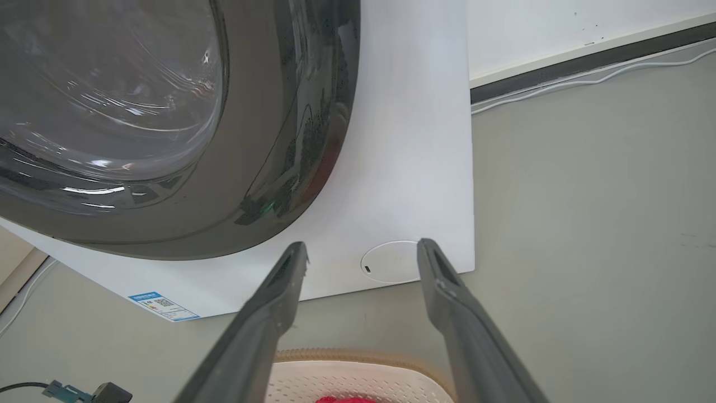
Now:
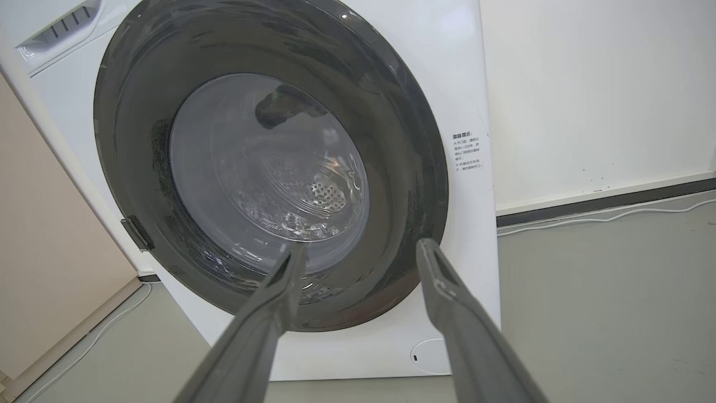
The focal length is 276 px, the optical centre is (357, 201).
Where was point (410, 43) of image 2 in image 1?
out of view
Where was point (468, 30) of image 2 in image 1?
out of view
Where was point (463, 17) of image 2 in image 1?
out of view
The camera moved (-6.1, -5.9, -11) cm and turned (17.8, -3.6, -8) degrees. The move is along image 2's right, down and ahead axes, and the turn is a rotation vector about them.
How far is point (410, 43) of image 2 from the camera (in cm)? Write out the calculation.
In image 1: out of view, so can't triangulate
Estimated depth: about 27.1 cm
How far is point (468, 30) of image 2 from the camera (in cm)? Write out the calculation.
In image 1: out of view, so can't triangulate
Estimated depth: about 26.0 cm
